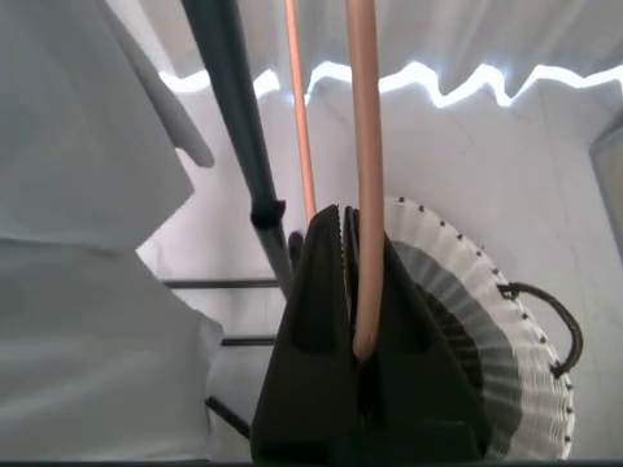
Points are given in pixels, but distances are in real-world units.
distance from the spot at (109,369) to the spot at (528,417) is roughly 63.0 cm
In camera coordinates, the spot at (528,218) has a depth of 112.8 cm.
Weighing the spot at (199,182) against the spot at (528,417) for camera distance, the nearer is the spot at (528,417).
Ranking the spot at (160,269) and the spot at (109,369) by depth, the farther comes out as the spot at (160,269).
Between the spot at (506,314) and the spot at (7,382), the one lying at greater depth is the spot at (506,314).
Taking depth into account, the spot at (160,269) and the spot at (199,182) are 25.8 cm apart.
